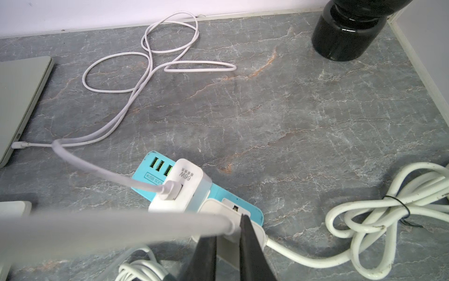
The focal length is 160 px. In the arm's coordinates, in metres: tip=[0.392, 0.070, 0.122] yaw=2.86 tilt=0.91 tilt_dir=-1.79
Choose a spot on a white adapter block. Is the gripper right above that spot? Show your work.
White adapter block: at (187, 174)
Where the gripper would land: (226, 226)
Gap right in the image ≈ -0.037 m
Gap up in the image ≈ 0.036 m
Image right, in the arm's axes = (cos(yaw), sin(yaw)) = (cos(2.86), sin(2.86)) = (-0.961, 0.278)
Image up, in the arm's axes = (-sin(yaw), cos(yaw)) = (-0.278, -0.961)
Move = gap right × image right + gap up × image up = -0.037 × (-0.961, 0.278) + 0.036 × (-0.278, -0.961) = (0.026, -0.045) m
New position = tip + move = (0.392, 0.070) + (0.026, -0.045) = (0.418, 0.025) m
Distance to move = √(0.026² + (-0.045)²) = 0.052 m
Lined up (within 0.02 m)? 0.052 ≥ 0.02, so no
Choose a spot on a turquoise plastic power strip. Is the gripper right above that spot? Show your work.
Turquoise plastic power strip: at (153, 170)
Where the gripper would land: (226, 226)
Gap right in the image ≈ -0.094 m
Gap up in the image ≈ 0.052 m
Image right, in the arm's axes = (cos(yaw), sin(yaw)) = (cos(2.86), sin(2.86)) = (-0.961, 0.278)
Image up, in the arm's axes = (-sin(yaw), cos(yaw)) = (-0.278, -0.961)
Move = gap right × image right + gap up × image up = -0.094 × (-0.961, 0.278) + 0.052 × (-0.278, -0.961) = (0.076, -0.076) m
New position = tip + move = (0.392, 0.070) + (0.076, -0.076) = (0.468, -0.006) m
Distance to move = √(0.076² + (-0.076)²) = 0.107 m
Lined up (within 0.02 m)? 0.107 ≥ 0.02, so no
